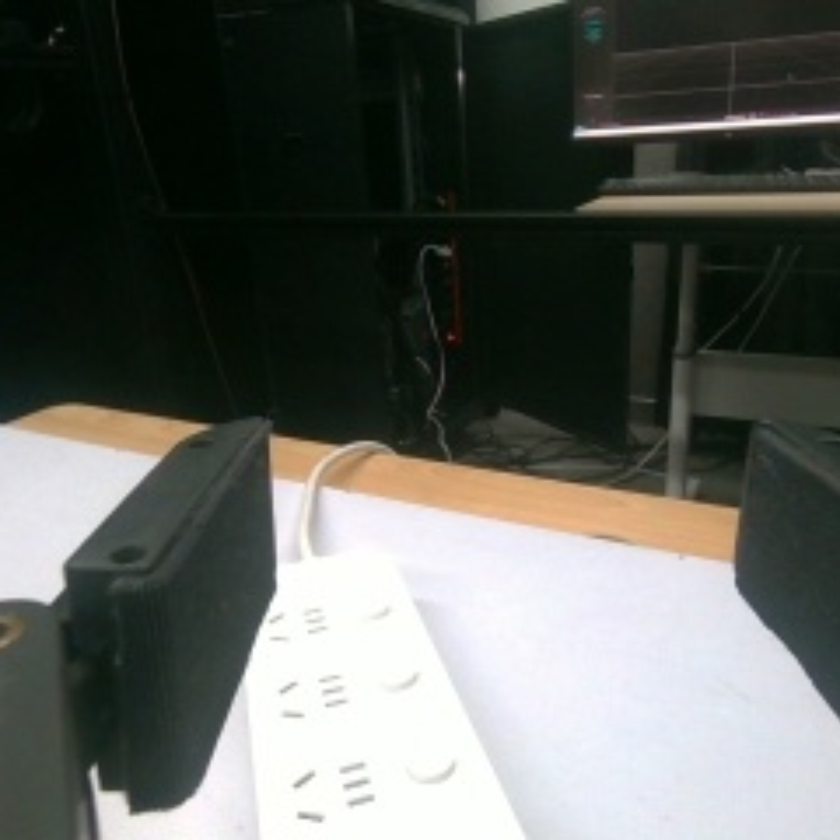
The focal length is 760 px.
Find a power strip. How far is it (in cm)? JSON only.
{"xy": [372, 768], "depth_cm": 22.3}
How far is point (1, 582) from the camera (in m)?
0.390
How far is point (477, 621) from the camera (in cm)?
34.0
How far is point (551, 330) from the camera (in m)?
2.065
